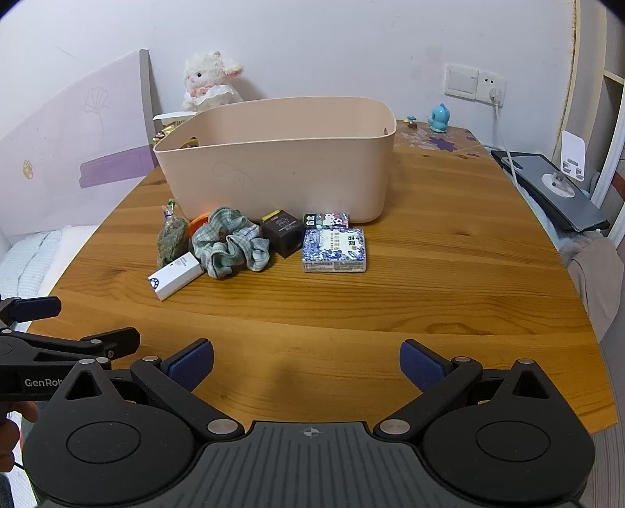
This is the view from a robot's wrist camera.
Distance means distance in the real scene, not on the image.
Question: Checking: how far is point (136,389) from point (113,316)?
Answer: 26.5cm

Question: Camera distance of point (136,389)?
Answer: 7.5cm

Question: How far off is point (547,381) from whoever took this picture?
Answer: 6.5cm

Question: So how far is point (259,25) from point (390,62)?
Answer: 32.9cm

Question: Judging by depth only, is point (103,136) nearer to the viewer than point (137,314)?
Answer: No

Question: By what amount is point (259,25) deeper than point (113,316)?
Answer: 23.0cm

